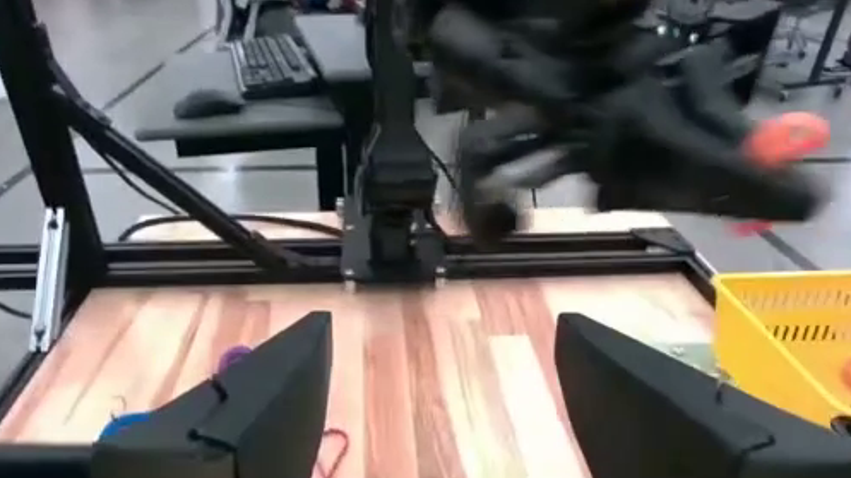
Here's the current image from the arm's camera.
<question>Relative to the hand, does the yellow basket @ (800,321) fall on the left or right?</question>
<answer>Right</answer>
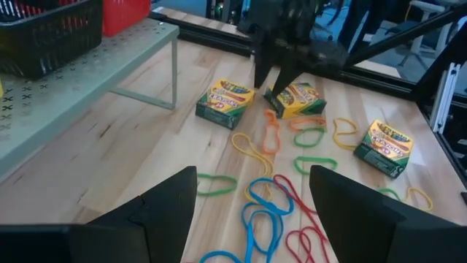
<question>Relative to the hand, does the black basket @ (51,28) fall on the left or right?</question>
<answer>Left</answer>
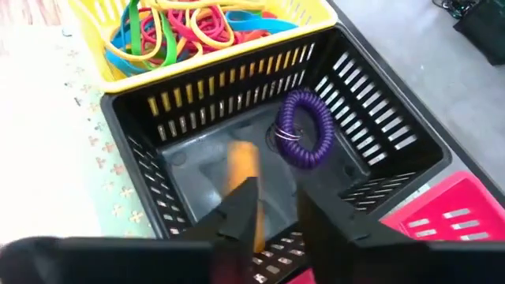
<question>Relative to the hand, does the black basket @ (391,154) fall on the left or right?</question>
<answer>Right</answer>
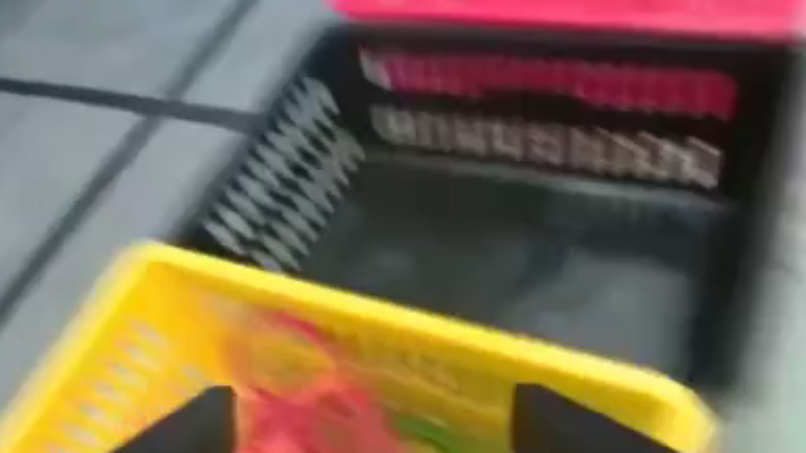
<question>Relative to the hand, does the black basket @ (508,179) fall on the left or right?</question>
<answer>Right</answer>
